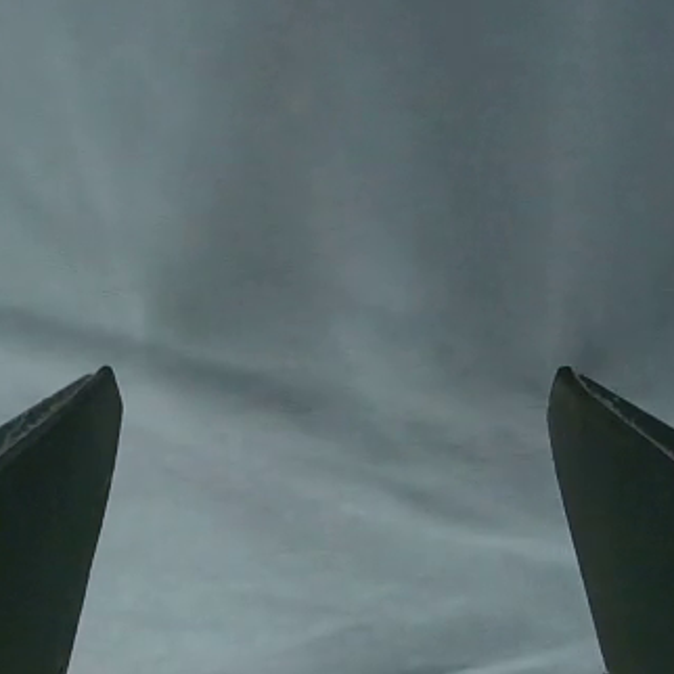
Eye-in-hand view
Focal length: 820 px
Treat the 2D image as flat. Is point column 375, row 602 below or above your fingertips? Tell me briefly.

In the 2D image, point column 375, row 602 is below the fingertips.

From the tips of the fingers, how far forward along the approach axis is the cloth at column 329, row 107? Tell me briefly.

The cloth is 0.034 metres ahead.

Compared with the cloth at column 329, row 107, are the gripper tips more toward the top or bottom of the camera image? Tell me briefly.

The gripper tips are nearer the bottom of the camera image than the cloth at column 329, row 107.

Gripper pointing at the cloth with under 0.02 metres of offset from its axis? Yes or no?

no

